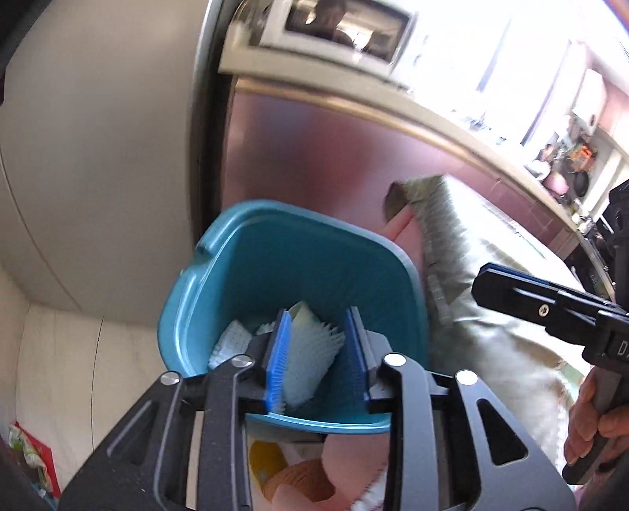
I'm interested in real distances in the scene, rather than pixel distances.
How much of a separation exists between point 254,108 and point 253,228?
24.6 centimetres

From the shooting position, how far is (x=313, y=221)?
0.231 m

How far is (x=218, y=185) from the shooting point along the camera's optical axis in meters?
0.436

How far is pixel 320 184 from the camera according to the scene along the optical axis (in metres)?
0.475

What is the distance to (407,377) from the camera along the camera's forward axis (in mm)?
64

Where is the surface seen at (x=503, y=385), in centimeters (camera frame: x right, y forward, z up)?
(11.3, 9.8, -8.1)

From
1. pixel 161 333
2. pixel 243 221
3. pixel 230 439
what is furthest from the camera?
pixel 243 221

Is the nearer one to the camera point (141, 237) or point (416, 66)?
point (141, 237)

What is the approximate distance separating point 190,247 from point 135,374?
0.583m

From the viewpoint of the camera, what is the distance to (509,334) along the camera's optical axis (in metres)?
0.122

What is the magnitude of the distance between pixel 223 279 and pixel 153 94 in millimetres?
262

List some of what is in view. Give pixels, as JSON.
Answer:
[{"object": "pale tiled floor", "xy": [59, 373]}, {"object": "white foam net", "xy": [310, 358]}]

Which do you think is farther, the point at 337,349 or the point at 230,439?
the point at 337,349

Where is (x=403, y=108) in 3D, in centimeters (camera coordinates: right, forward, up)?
(15.9, 37.1, 26.8)

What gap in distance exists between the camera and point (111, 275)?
0.427 m

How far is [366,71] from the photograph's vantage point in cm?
46.0

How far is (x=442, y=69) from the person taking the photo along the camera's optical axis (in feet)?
2.044

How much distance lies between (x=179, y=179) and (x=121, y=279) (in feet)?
1.137
